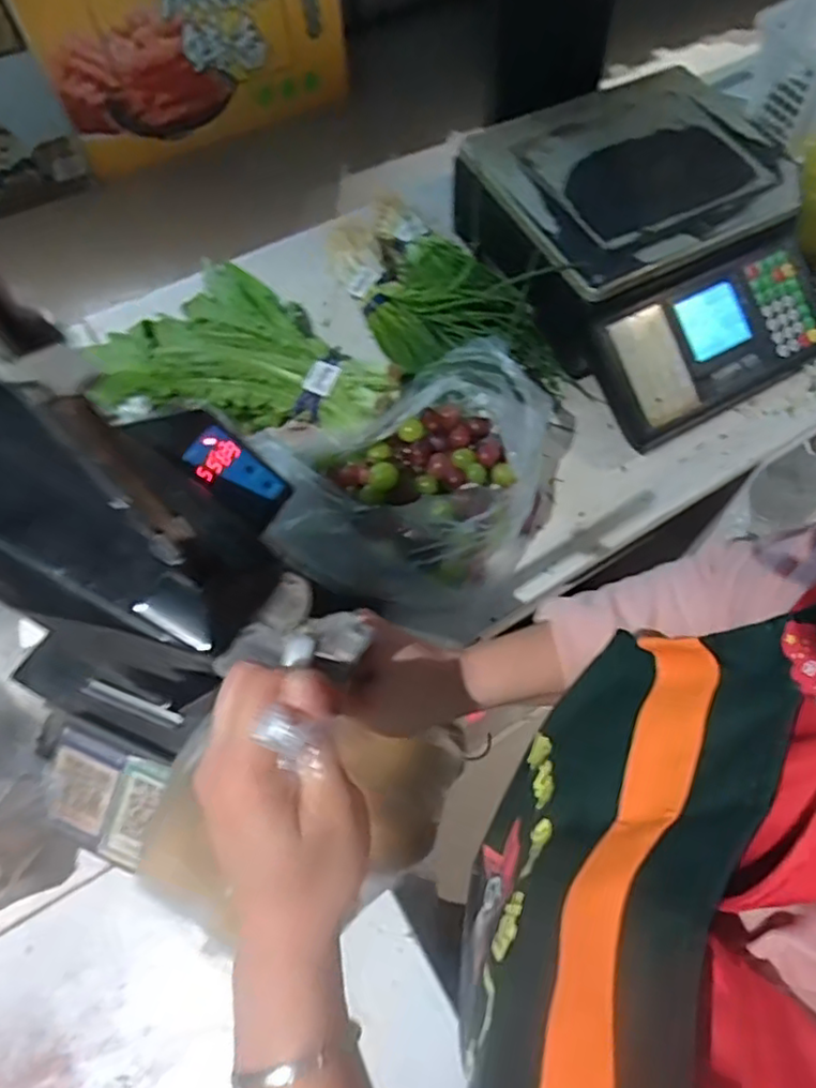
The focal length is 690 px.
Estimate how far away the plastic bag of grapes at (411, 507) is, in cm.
74.9
